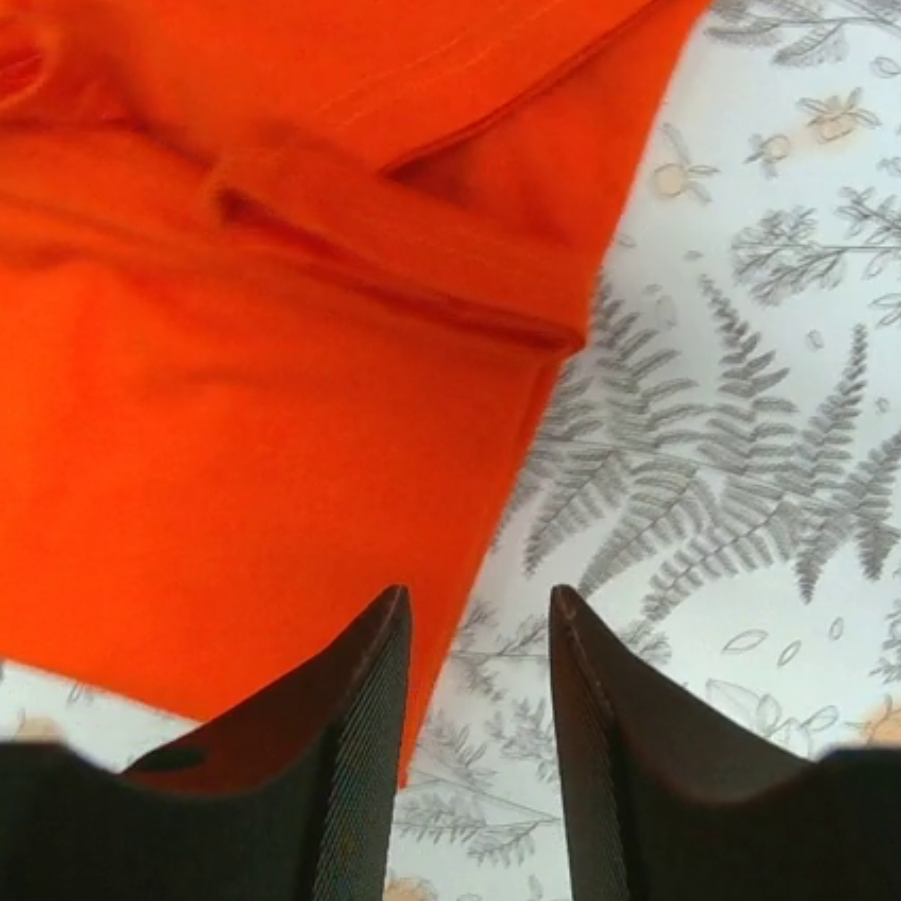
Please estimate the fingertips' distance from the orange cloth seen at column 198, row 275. 137 millimeters
